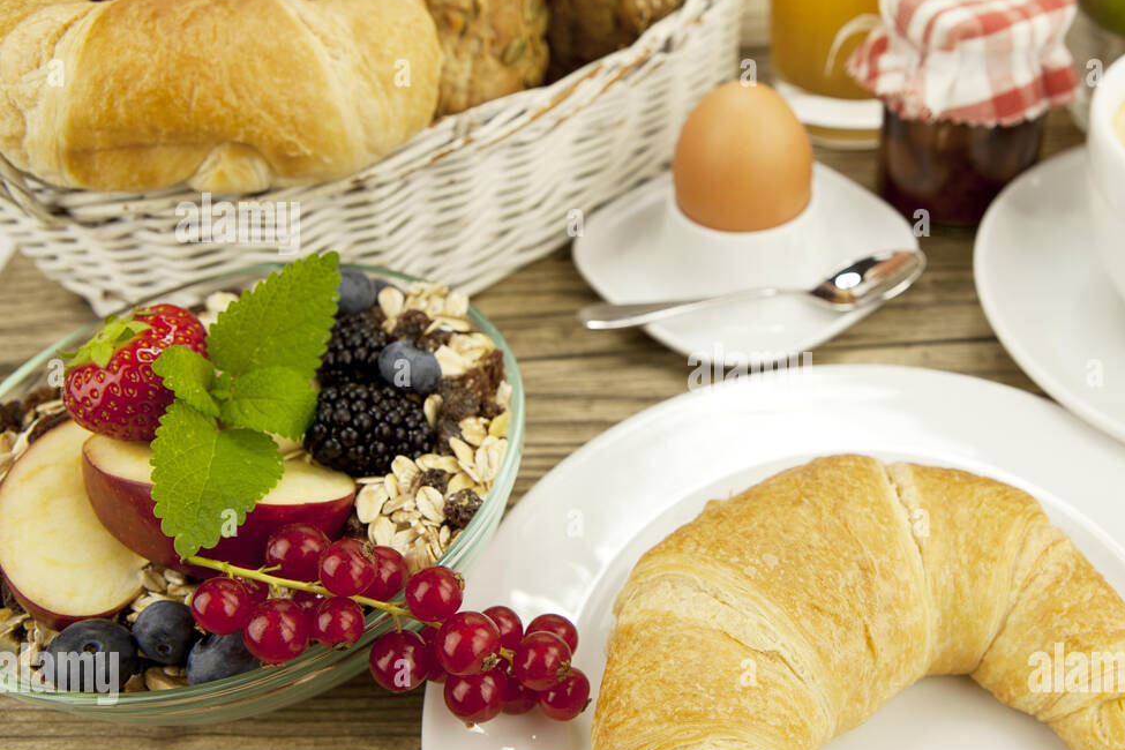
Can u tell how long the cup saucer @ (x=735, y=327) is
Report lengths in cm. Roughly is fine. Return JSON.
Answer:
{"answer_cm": 11}
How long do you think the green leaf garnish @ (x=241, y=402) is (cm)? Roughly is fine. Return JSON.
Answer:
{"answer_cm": 8}
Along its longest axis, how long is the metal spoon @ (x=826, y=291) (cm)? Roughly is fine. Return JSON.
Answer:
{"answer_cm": 12}
